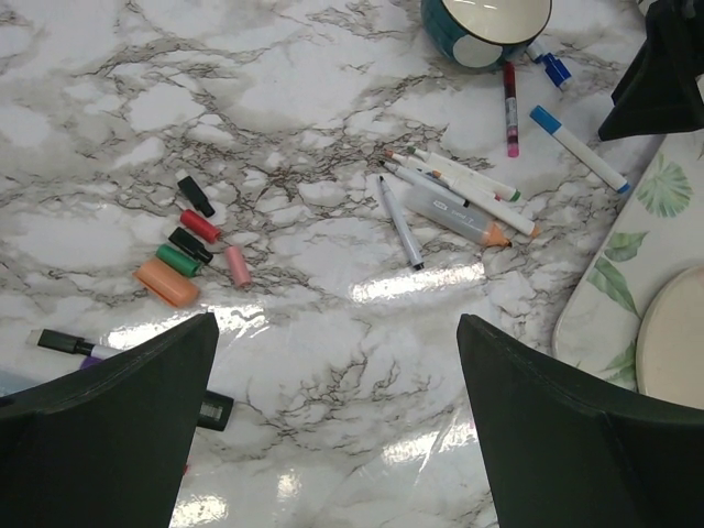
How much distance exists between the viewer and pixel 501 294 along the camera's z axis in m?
0.38

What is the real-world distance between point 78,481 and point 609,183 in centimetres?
48.0

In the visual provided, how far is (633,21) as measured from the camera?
19.01 inches

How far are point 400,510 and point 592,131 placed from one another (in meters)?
0.40

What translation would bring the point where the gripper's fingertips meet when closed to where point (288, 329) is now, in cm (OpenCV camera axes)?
(-4.5, 2.8, 18.7)

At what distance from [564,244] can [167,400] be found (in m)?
0.39

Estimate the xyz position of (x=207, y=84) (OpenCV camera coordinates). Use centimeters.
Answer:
(-12.4, -15.6, 36.1)

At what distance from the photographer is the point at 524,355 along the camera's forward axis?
10.2cm

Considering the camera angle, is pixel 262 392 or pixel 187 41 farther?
pixel 187 41

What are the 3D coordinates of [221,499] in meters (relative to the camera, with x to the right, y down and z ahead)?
(-0.095, 0.164, 0.303)

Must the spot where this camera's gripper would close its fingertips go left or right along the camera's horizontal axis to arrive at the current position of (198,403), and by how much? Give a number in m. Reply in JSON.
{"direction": "left", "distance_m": 0.042}

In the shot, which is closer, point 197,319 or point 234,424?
point 197,319

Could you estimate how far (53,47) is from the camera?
339mm

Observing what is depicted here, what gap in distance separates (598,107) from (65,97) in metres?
0.50

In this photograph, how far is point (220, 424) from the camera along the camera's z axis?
303mm

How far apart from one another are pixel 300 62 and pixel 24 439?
0.38 metres

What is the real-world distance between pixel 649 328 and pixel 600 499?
0.39m

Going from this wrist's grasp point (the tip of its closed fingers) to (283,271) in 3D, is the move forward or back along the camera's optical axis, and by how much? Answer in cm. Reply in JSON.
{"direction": "forward", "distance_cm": 19.5}

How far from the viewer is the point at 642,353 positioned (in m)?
0.38

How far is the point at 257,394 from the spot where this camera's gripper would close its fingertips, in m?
0.20

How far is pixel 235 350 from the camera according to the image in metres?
0.33

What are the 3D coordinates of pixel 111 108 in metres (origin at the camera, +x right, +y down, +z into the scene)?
(-0.194, -0.128, 0.340)

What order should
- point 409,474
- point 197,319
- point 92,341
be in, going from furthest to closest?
1. point 409,474
2. point 92,341
3. point 197,319

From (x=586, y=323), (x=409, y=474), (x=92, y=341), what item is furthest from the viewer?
(x=586, y=323)

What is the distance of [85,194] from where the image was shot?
12.73 inches

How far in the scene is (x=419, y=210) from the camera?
1.221 feet

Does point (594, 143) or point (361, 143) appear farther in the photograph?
point (594, 143)
